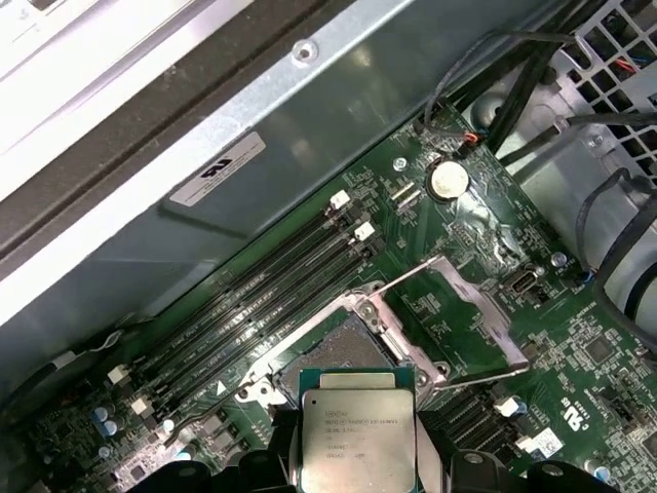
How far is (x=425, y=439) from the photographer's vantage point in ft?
0.418

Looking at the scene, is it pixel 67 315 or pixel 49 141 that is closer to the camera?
pixel 67 315

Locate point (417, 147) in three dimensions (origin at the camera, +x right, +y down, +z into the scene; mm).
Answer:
(50, -58, 225)

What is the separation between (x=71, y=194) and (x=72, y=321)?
0.097 metres

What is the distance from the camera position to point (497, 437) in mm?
212

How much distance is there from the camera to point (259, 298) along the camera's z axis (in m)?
0.223

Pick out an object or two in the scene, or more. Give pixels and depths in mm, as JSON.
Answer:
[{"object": "cpu", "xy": [357, 437], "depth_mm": 151}]

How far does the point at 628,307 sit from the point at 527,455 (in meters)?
0.100

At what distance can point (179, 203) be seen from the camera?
4.64 inches

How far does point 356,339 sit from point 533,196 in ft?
0.433

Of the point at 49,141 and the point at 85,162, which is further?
the point at 49,141

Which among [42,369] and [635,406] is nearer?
[42,369]

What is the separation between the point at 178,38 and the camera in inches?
9.99

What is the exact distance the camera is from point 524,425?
0.663 feet

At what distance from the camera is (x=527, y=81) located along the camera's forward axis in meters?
0.229

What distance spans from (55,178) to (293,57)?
50 mm

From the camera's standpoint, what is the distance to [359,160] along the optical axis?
22.5 cm

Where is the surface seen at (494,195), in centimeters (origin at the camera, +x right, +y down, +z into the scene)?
(9.2, -3.1, 22.3)
